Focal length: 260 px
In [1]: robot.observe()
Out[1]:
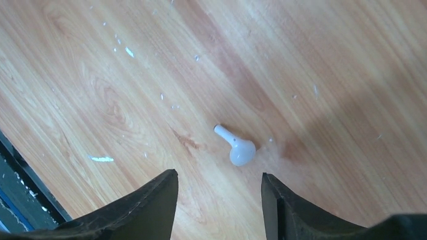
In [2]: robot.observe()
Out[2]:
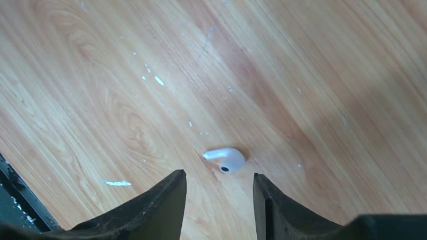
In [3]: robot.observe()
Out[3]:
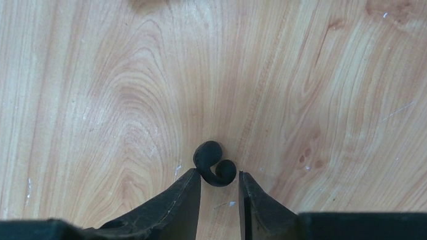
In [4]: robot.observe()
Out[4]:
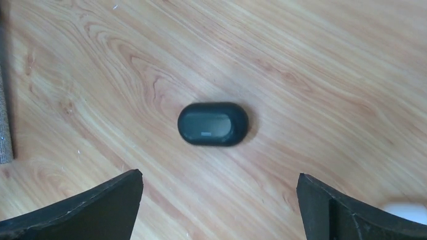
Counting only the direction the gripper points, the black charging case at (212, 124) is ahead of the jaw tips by 3 inches.
